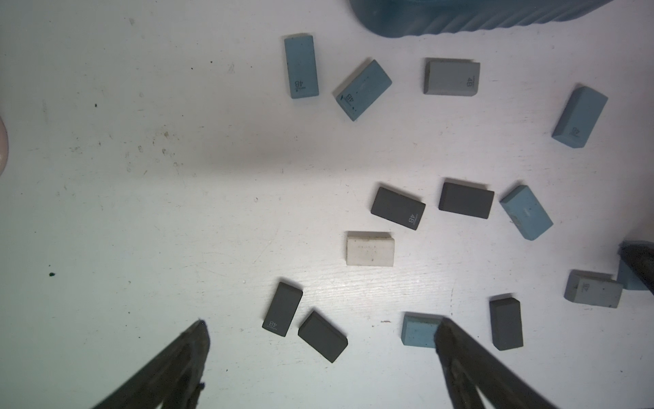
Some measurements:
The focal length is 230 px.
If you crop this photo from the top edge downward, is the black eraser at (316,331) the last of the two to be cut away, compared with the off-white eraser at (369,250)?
yes
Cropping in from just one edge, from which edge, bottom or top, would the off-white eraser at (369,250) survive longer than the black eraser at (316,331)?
bottom
